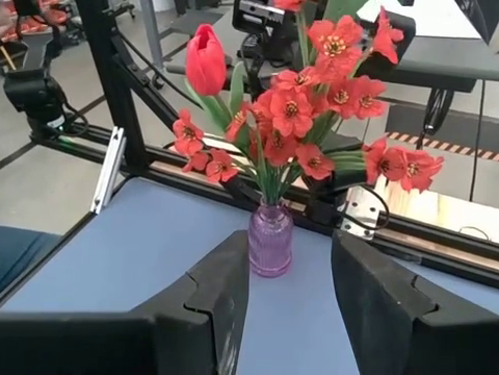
The Euclidean distance from the gripper fingertips to the purple vase is 33.3 cm.
